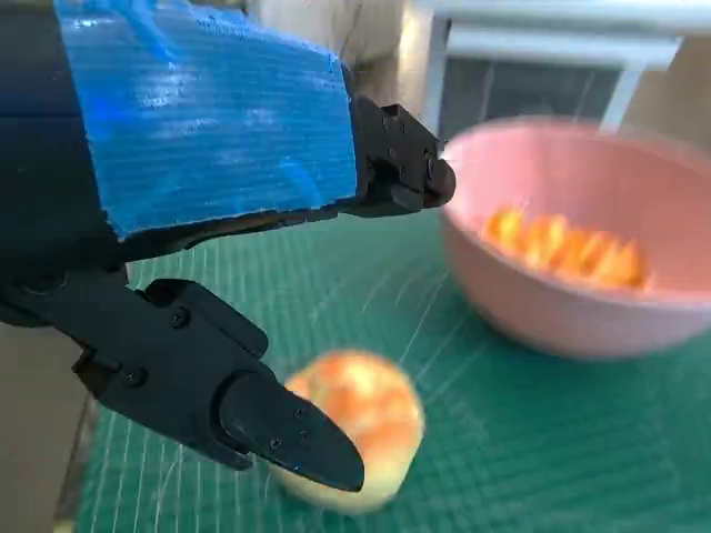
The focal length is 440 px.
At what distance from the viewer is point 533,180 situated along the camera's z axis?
0.345m

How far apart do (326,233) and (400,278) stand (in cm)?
8.4

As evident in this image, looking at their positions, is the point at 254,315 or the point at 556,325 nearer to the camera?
the point at 556,325

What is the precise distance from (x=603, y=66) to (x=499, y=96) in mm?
273

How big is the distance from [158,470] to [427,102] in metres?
1.264

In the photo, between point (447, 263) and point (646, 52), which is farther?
point (646, 52)

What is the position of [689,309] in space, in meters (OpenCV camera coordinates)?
(0.151, 0.018, 0.194)

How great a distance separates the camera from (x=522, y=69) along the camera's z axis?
1.184 m

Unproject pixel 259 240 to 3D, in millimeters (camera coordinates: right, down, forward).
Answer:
(-82, -25, 378)

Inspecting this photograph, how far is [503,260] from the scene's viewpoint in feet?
0.732

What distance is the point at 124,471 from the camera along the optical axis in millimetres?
227

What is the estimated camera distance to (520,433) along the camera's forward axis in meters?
0.245

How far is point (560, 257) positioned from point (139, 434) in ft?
0.903

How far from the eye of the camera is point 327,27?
1735mm

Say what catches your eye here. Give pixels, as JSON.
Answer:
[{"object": "roll", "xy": [367, 426]}]

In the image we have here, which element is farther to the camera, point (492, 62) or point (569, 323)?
point (492, 62)

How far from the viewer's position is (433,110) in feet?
4.300

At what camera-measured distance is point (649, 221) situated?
1.047 feet
